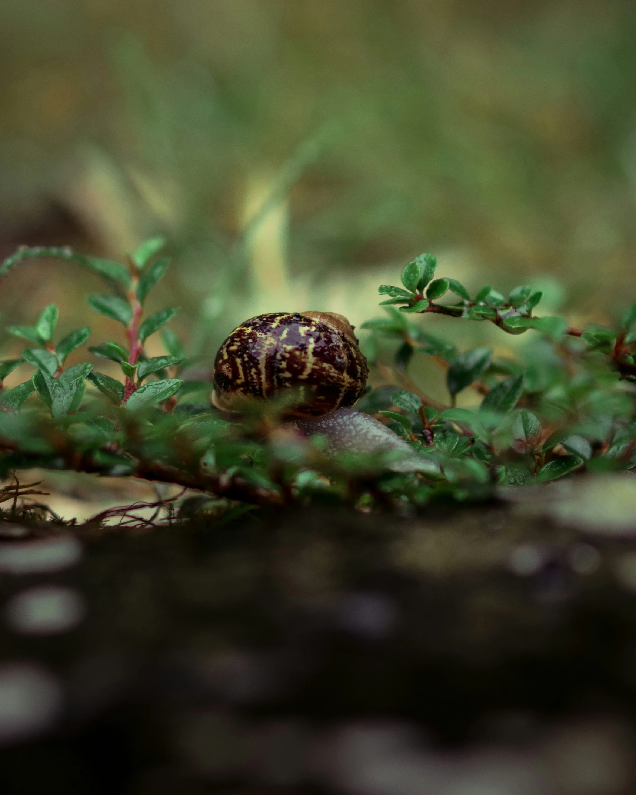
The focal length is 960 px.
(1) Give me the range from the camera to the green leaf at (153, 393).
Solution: Approximately 174 mm
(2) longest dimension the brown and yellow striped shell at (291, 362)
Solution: Approximately 31 mm
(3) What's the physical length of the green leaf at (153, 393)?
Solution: Approximately 11 mm
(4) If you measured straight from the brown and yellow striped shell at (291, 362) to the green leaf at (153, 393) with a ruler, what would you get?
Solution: Approximately 33 mm
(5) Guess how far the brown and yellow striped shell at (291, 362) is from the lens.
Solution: Approximately 195 mm
